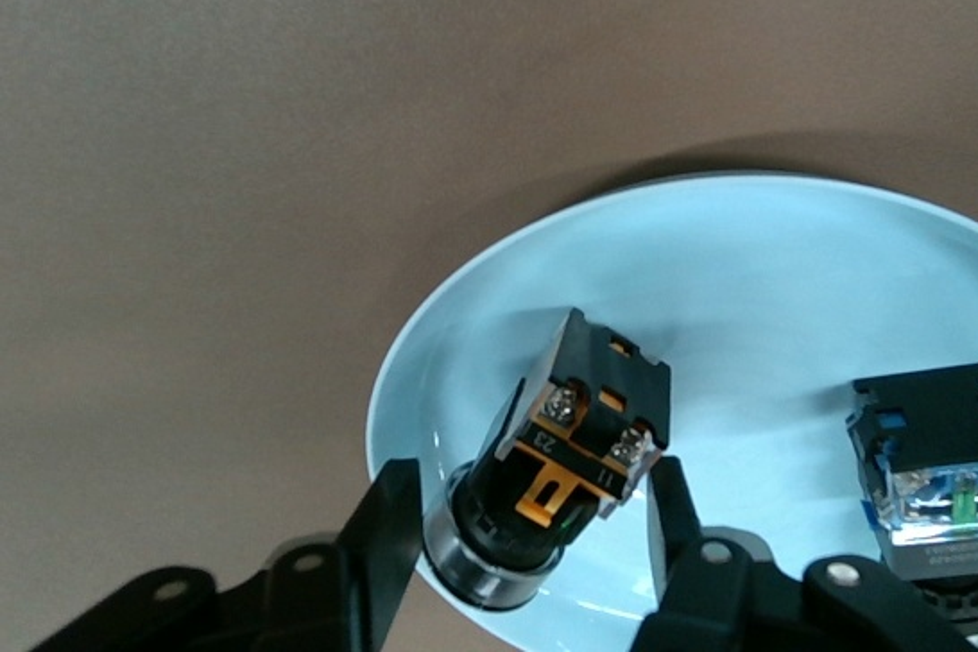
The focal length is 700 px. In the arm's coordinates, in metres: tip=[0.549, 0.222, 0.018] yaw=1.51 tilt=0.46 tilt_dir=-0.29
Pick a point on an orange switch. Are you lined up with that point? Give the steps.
Orange switch: pixel (554, 471)
Going straight down, the gripper lands at: (535, 492)
Offset right in the picture ≈ 0.007 m
Offset up in the picture ≈ 0.018 m
Picture right, in the arm's axes = (cos(yaw), sin(yaw)) = (cos(1.51), sin(1.51)) = (0.061, 0.998)
Picture up, in the arm's axes = (-sin(yaw), cos(yaw)) = (-0.998, 0.061)
Move = offset right · picture right + offset up · picture up = 0.007 · (0.061, 0.998) + 0.018 · (-0.998, 0.061) = (-0.018, 0.008) m
Target = tip + move = (0.549, 0.222) + (-0.018, 0.008) = (0.531, 0.230) m
Distance to move = √((-0.018)² + 0.008²) = 0.01970 m
Lined up (within 0.02 m)? 0.01970 < 0.02, so yes
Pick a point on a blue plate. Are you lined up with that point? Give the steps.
Blue plate: pixel (753, 276)
Going straight down, the gripper lands at: (535, 492)
Offset right in the picture ≈ 0.048 m
Offset up in the picture ≈ 0.045 m
Picture right, in the arm's axes = (cos(yaw), sin(yaw)) = (cos(1.51), sin(1.51)) = (0.061, 0.998)
Picture up, in the arm's axes = (-sin(yaw), cos(yaw)) = (-0.998, 0.061)
Move = offset right · picture right + offset up · picture up = 0.048 · (0.061, 0.998) + 0.045 · (-0.998, 0.061) = (-0.042, 0.051) m
Target = tip + move = (0.549, 0.222) + (-0.042, 0.051) = (0.507, 0.273) m
Distance to move = √((-0.042)² + 0.051²) = 0.066 m
Lined up (within 0.02 m)? 0.066 ≥ 0.02, so no
